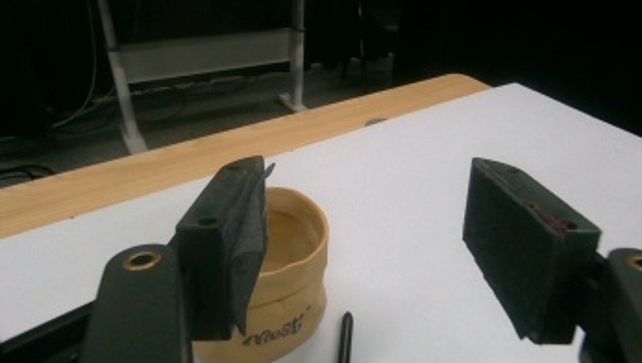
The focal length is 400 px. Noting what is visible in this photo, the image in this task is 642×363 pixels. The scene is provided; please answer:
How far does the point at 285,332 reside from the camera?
0.219m

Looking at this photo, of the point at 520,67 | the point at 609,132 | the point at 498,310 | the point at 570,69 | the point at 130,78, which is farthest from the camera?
the point at 130,78

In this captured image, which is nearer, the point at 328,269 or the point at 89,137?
the point at 328,269

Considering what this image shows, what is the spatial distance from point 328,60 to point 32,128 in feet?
5.054

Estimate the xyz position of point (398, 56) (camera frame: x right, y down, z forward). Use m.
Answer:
(0.290, -0.466, 1.479)

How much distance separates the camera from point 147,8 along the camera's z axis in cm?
144.9

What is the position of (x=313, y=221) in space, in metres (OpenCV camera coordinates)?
(-0.004, 0.023, 0.231)

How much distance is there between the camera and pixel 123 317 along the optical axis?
0.187ft

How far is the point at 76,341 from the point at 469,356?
0.237 m

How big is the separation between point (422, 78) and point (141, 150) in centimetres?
107.5

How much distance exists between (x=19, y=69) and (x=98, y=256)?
1.304 metres

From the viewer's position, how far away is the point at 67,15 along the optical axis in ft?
4.764

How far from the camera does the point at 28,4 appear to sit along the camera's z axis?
1381mm

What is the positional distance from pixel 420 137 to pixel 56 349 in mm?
429

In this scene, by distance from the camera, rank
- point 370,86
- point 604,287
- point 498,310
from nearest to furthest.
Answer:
point 604,287, point 498,310, point 370,86

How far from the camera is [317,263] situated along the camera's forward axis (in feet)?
0.685

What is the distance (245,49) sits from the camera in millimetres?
1699

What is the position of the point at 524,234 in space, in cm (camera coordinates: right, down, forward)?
(4.0, 1.0, 7.7)

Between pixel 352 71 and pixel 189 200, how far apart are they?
7.224ft

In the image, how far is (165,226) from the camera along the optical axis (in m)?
0.316

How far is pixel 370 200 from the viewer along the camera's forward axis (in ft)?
1.180

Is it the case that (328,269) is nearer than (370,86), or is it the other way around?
(328,269)

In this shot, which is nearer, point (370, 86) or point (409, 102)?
point (409, 102)
